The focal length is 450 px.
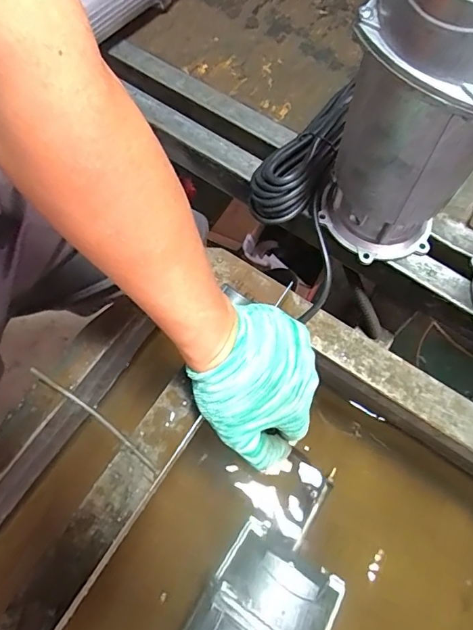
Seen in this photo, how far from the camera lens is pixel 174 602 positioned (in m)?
0.56

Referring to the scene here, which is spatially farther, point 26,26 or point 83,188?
point 83,188

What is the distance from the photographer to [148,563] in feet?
1.90

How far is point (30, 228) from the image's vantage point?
49.6 centimetres

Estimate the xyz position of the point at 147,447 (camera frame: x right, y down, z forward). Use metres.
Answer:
(-0.078, 0.114, 0.429)

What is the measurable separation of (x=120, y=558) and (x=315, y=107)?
60.6 centimetres

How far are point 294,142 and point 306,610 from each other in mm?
478

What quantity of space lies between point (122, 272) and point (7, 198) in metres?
0.28

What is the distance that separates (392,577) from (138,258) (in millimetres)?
504

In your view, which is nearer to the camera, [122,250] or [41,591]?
[122,250]

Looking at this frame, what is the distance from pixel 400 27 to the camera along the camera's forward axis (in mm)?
268

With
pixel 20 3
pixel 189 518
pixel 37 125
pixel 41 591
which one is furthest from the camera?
pixel 189 518

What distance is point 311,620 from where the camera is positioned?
0.47m

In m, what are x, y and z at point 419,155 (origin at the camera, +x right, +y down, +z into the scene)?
(0.140, -0.122, 0.321)

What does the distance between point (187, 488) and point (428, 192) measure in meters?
0.44

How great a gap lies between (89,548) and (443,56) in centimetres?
45.1

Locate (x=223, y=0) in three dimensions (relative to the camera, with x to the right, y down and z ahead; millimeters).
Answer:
(-21, -505, 666)

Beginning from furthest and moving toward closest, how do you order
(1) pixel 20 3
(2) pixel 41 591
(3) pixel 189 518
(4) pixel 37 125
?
1. (3) pixel 189 518
2. (2) pixel 41 591
3. (4) pixel 37 125
4. (1) pixel 20 3

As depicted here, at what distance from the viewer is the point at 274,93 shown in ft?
1.92

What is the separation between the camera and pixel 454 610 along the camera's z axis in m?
0.54

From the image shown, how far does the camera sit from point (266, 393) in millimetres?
361

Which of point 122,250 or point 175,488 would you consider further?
point 175,488

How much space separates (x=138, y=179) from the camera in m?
0.23
